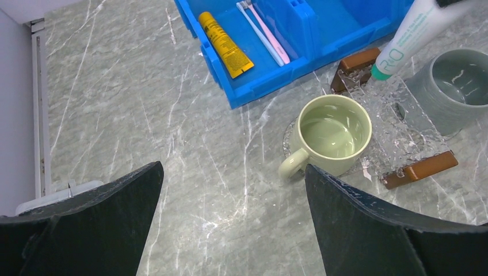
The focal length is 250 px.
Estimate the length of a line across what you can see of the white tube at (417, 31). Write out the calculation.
Real size: about 3.5 cm
Edges: (405, 16), (428, 43)
Size in the image = sqrt((428 - 405)^2 + (43 - 16)^2) = 35 px
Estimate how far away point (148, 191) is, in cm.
12.8
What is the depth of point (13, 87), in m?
0.504
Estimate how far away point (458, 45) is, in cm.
43.1
